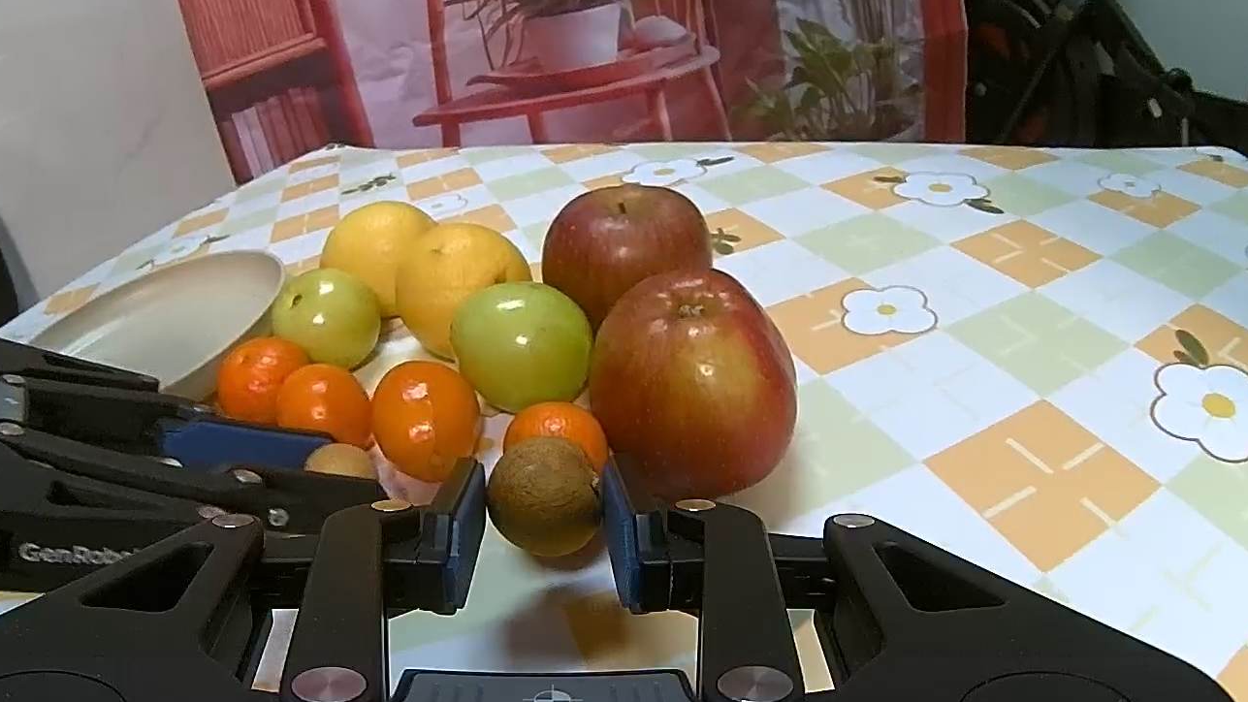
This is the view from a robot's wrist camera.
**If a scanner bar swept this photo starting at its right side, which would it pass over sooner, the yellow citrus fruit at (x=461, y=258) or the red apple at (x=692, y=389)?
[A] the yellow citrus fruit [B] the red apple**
B

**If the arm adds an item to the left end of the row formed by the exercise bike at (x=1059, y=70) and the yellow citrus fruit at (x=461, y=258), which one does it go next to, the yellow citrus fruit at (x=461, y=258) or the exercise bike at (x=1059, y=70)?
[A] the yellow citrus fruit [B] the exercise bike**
A

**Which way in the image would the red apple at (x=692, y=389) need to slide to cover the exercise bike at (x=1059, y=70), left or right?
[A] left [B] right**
B

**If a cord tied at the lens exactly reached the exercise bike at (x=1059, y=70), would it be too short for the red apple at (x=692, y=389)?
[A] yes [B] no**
B

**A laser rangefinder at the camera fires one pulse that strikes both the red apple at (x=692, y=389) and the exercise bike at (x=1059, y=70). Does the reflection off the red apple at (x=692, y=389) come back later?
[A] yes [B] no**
B

